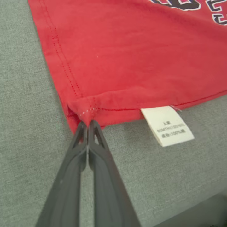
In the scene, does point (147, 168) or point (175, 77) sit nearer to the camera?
point (147, 168)

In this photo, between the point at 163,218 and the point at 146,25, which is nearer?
the point at 163,218

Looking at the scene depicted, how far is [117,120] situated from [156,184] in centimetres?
6.3

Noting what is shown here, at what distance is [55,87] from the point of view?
0.420 ft

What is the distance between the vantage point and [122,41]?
159 mm

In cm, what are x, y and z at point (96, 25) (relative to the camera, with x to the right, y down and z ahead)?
(-1.7, -9.1, 15.6)

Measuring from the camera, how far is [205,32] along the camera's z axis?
19.1cm

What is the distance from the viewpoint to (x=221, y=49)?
0.630ft

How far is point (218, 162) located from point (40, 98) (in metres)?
0.180

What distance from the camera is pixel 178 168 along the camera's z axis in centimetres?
14.7

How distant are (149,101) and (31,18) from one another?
14.7 cm

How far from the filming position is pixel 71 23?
0.487ft

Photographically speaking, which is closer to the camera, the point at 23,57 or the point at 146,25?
the point at 23,57

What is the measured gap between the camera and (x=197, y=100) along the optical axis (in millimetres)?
164

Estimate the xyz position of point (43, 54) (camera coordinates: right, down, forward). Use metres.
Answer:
(-0.065, -0.056, 0.134)

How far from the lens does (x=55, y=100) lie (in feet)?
0.411

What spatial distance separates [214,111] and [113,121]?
0.112 meters
